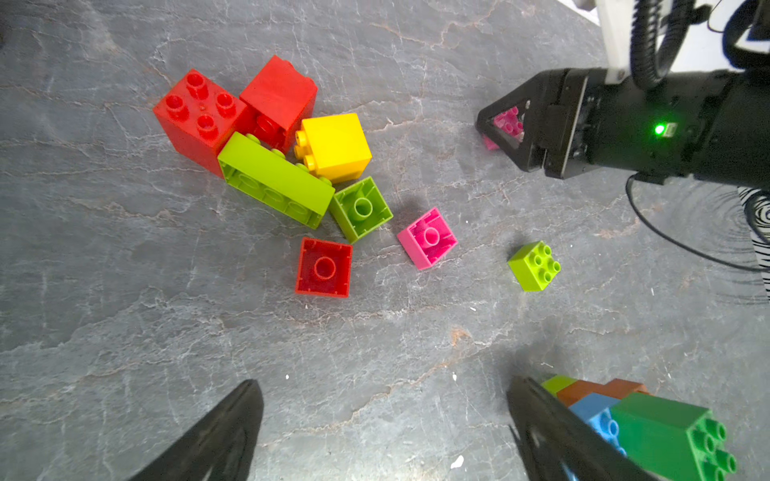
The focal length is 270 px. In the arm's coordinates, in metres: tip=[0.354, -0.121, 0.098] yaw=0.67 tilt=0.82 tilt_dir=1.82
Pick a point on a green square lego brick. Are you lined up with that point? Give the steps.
Green square lego brick: at (533, 264)
Spot straight below the gripper: (326, 359)
Error right in the picture ≈ 0.170 m
Error up in the picture ≈ 0.067 m
Picture right, in the arm's axes = (cos(yaw), sin(yaw)) = (cos(0.67), sin(0.67)) = (0.784, 0.621)
Picture up, in the arm's axes = (-sin(yaw), cos(yaw)) = (-0.621, 0.784)
Move = error right × picture right + error up × picture up = 0.170 × (0.784, 0.621) + 0.067 × (-0.621, 0.784) = (0.092, 0.158) m
New position = tip + move = (0.354, -0.121) + (0.092, 0.158) = (0.446, 0.037) m
Distance to move = √(0.092² + 0.158²) = 0.183 m
Lined up (within 0.02 m)? 0.183 ≥ 0.02, so no
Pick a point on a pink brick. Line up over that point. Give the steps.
Pink brick: at (426, 239)
Spot straight below the gripper: (326, 359)
Error right in the picture ≈ 0.070 m
Error up in the picture ≈ 0.080 m
Picture right, in the arm's axes = (cos(yaw), sin(yaw)) = (cos(0.67), sin(0.67)) = (0.784, 0.621)
Picture up, in the arm's axes = (-sin(yaw), cos(yaw)) = (-0.621, 0.784)
Move = error right × picture right + error up × picture up = 0.070 × (0.784, 0.621) + 0.080 × (-0.621, 0.784) = (0.005, 0.106) m
New position = tip + move = (0.354, -0.121) + (0.005, 0.106) = (0.359, -0.015) m
Distance to move = √(0.005² + 0.106²) = 0.106 m
Already lined up (within 0.02 m)? 0.106 ≥ 0.02, so no
